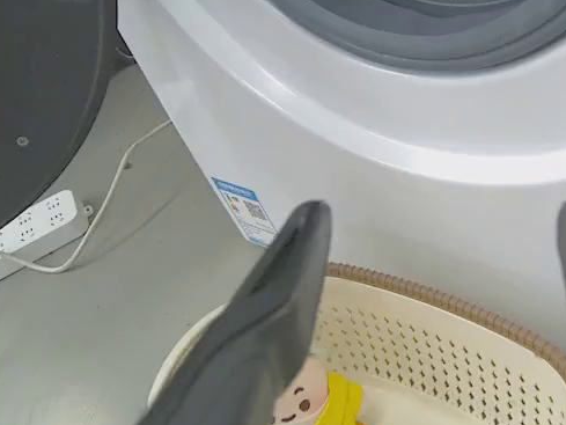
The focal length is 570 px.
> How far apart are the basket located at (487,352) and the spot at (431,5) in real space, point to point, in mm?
The spot at (431,5) lies at a distance from the basket located at (487,352) of about 266 mm.
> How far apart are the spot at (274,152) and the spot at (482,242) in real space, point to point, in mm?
The spot at (482,242) lies at a distance from the spot at (274,152) of about 209 mm.
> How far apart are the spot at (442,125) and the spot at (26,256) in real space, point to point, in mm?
The spot at (26,256) lies at a distance from the spot at (442,125) of about 737 mm.
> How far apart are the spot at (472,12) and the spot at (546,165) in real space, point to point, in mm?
The spot at (546,165) lies at a distance from the spot at (472,12) of about 117 mm.
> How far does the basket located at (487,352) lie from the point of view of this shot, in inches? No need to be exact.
In this image, the depth of the basket located at (487,352) is roughly 17 in.
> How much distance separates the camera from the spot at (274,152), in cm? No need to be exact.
Along the camera's viewing axis, the spot at (274,152) is 53 cm out.
